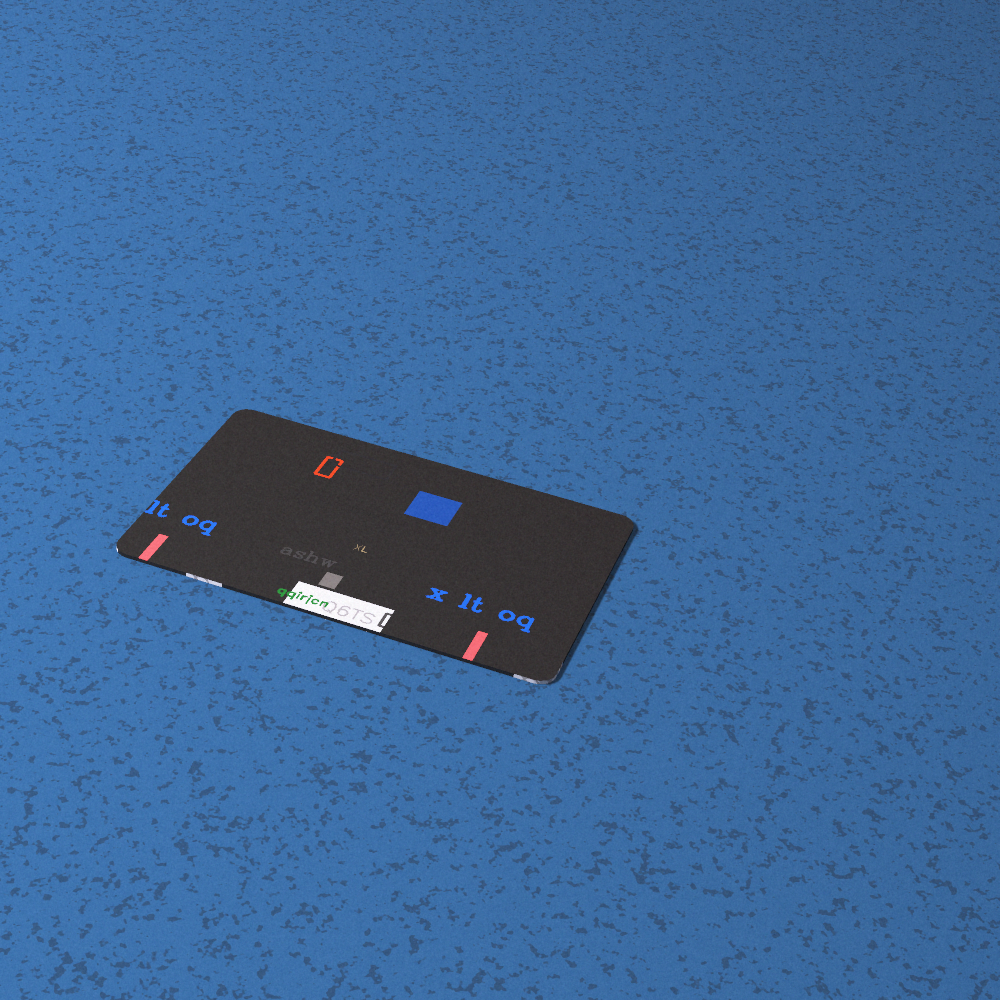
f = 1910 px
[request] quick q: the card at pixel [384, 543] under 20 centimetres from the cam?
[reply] Nope.
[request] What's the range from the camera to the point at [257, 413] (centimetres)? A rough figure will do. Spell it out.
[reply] Thirty-nine centimetres.
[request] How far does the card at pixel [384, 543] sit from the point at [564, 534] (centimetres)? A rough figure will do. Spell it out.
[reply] Four centimetres.
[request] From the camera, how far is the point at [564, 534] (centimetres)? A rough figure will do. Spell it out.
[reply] Thirty-seven centimetres.
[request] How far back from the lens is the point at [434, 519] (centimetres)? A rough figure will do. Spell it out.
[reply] Thirty-seven centimetres.
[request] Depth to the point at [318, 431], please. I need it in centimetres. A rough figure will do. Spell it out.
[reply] Thirty-nine centimetres.
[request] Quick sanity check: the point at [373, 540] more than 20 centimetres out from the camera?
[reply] Yep.
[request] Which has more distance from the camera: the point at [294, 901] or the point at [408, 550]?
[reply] The point at [408, 550].
